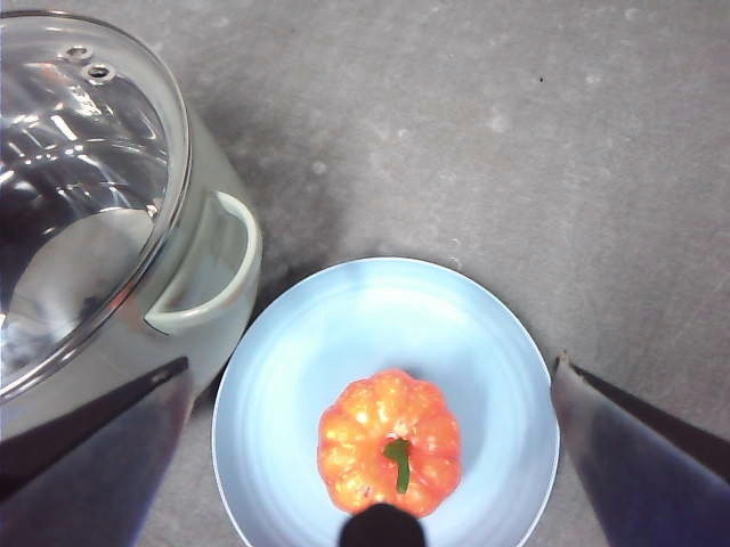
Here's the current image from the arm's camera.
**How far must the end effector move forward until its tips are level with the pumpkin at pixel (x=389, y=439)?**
About 9.8cm.

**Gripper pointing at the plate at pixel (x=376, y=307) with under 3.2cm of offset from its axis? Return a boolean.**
False

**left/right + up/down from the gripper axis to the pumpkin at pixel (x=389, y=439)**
Right 0.8cm, down 10.2cm.

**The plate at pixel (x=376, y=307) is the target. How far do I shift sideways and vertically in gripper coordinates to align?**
Right 0.2cm, down 7.6cm.

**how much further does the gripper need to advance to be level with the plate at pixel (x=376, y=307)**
About 20.2cm.

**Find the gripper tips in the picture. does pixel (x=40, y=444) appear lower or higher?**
Lower.

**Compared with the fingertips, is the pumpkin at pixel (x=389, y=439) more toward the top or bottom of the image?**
Bottom.

